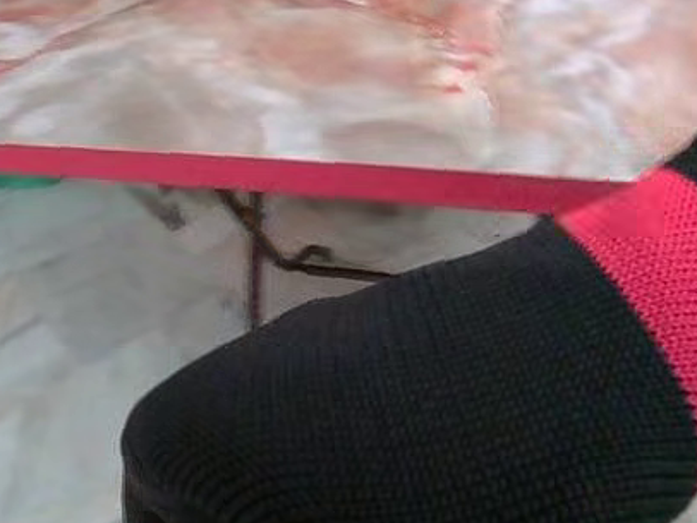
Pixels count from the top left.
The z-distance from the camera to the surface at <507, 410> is 6.0 centimetres.
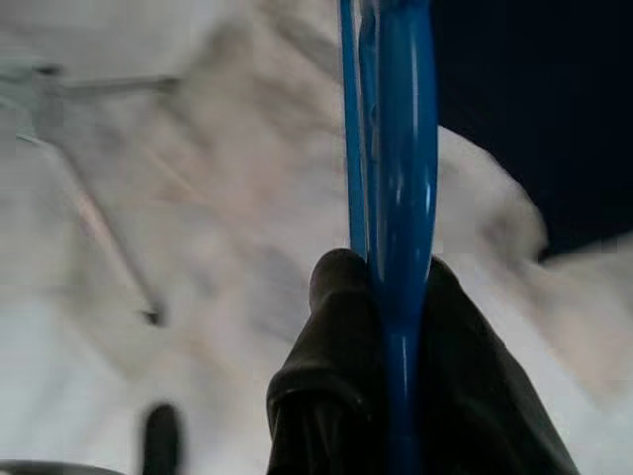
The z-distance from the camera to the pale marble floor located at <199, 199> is 76.3 centimetres.
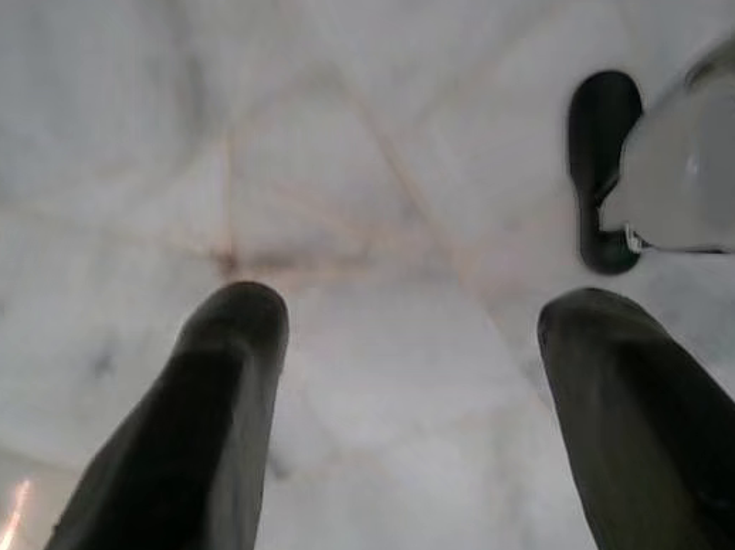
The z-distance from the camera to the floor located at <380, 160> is 60.5 centimetres.
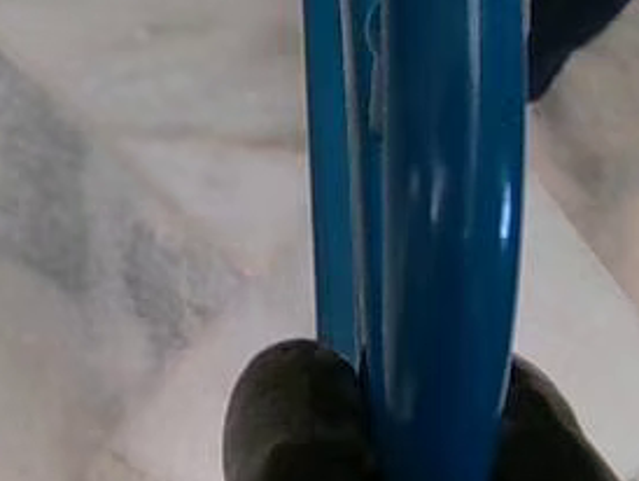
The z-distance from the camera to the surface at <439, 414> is 6.4 centimetres.
